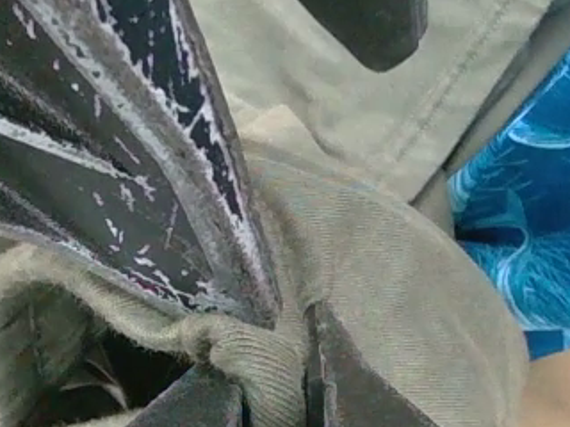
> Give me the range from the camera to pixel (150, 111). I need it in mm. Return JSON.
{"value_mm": 77}
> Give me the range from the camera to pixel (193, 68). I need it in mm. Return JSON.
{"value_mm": 78}
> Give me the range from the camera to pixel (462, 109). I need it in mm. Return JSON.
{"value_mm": 288}
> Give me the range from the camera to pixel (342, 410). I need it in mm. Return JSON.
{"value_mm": 89}
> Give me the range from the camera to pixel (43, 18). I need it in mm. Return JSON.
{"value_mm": 69}
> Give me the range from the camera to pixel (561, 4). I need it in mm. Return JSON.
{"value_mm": 311}
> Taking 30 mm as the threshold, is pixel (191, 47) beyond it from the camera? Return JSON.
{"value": true}
